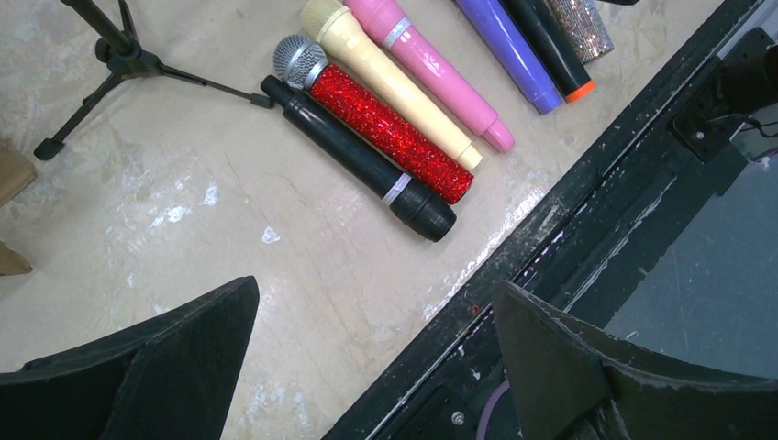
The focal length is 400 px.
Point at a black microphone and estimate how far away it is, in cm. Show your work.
Position in the image: (419, 208)
Edges: (262, 82), (448, 231)
Size in pixels = sqrt((448 - 262)**2 + (231 - 82)**2) = 238 px
Real size ~ 23.3 cm
Depth = focal length * real size / size in pixels = 400 * 23.3 / 238 = 39.2 cm
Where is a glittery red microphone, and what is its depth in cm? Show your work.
Position in the image: (306, 71)
Edges: (279, 43), (460, 198)
Size in pixels = sqrt((460 - 279)**2 + (198 - 43)**2) = 238 px
Real size ~ 22.8 cm
Depth = focal length * real size / size in pixels = 400 * 22.8 / 238 = 38.3 cm
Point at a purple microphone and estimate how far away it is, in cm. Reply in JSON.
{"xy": [509, 49], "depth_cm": 42.8}
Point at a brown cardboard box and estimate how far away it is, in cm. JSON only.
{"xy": [17, 170], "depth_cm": 35.7}
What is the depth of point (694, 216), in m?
0.477
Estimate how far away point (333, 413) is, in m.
0.394
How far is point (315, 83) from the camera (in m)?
0.378
